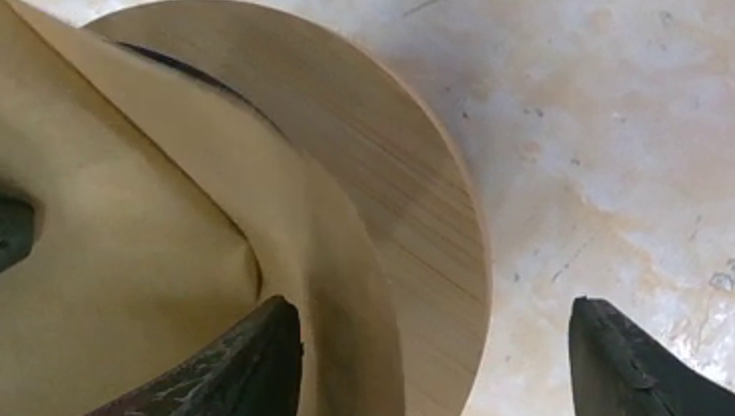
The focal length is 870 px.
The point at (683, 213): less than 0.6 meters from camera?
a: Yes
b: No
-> a: Yes
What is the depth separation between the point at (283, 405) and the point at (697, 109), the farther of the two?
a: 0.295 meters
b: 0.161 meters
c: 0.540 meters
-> b: 0.161 meters
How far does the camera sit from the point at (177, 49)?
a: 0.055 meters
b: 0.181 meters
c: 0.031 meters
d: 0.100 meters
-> b: 0.181 meters
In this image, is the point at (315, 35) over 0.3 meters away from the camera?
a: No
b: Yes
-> a: No
